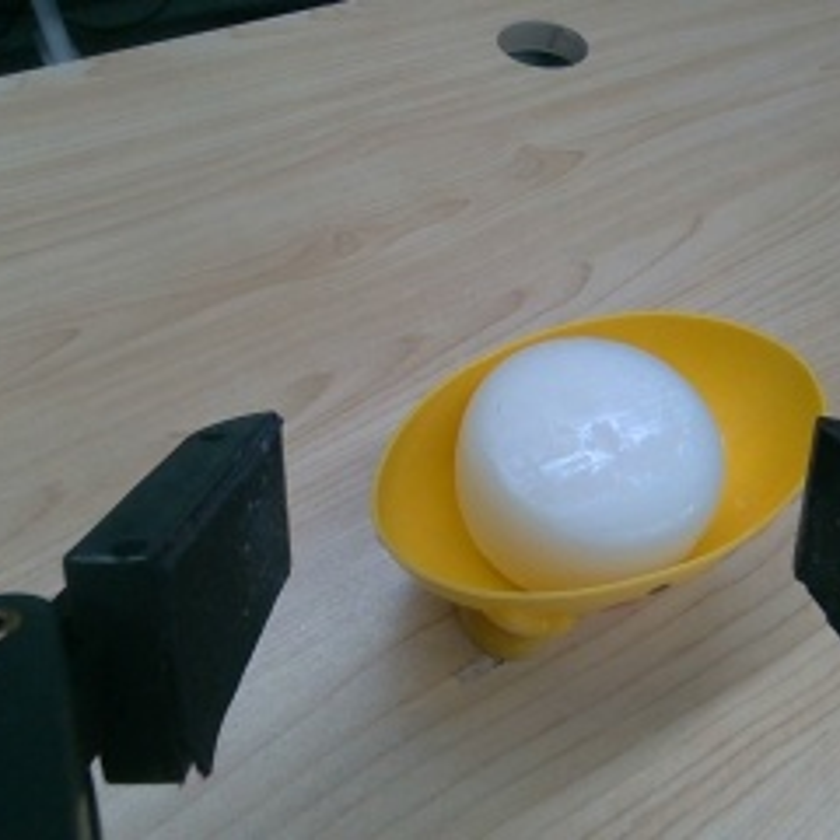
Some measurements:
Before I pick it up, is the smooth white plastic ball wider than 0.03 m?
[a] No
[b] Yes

b

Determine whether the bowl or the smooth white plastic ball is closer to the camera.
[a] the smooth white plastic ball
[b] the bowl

a

